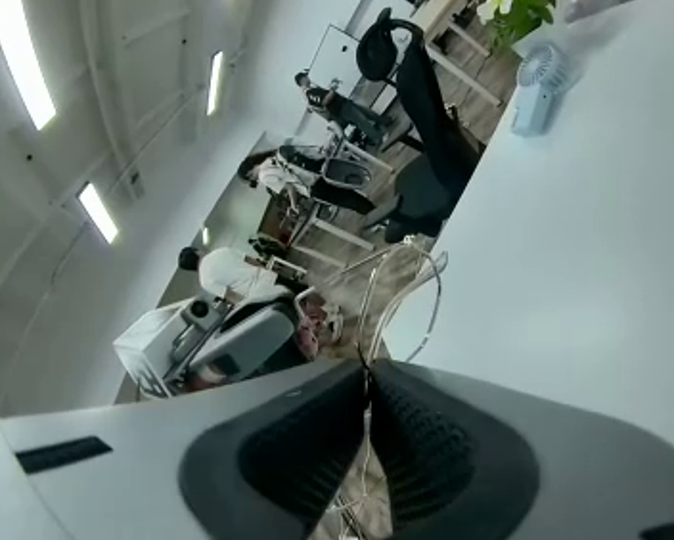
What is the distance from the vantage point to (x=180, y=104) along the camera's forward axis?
4.203 meters

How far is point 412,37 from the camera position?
74.0 cm

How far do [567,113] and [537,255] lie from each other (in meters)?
0.188

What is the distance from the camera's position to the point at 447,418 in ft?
0.236

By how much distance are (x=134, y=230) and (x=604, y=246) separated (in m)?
5.655

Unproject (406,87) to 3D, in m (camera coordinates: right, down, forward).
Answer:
(0.205, -0.550, 0.746)

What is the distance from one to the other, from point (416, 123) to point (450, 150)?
0.215 m

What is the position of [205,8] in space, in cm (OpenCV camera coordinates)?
(-207.9, -368.6, 305.9)

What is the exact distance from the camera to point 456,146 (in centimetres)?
96.6

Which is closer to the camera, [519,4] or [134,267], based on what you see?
[519,4]

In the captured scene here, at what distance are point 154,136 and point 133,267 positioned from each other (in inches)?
83.90

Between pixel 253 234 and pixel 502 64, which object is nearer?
pixel 502 64

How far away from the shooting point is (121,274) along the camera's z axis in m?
4.321

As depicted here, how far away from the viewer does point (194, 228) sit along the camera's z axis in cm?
489.8

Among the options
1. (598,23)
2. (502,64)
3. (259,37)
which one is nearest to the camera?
(598,23)

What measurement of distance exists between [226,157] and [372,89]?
9.776 feet

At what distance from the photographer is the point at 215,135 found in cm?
495.8

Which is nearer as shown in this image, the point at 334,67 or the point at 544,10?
the point at 544,10

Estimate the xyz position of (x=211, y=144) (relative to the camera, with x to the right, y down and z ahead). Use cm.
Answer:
(-241.3, -226.4, 495.2)

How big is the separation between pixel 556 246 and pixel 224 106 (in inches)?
246.21

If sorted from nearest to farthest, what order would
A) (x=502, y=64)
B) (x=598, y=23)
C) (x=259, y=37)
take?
1. (x=598, y=23)
2. (x=502, y=64)
3. (x=259, y=37)

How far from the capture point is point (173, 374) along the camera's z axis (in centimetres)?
23.5

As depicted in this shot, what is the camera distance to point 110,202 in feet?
13.710
